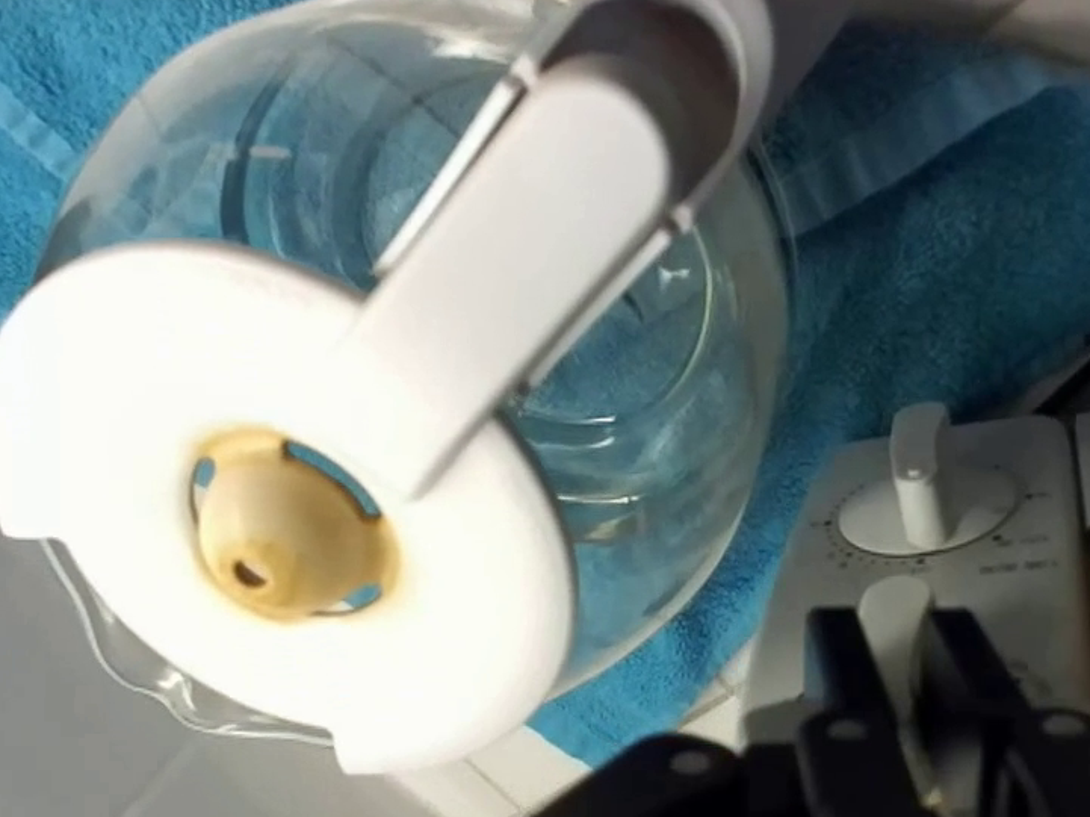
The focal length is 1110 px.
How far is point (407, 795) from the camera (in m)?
0.444
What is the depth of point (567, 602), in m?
0.181
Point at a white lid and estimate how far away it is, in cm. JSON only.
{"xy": [162, 353], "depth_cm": 17.1}
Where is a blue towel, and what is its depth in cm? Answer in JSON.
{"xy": [1001, 197], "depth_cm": 26.5}
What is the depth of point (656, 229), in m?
0.147
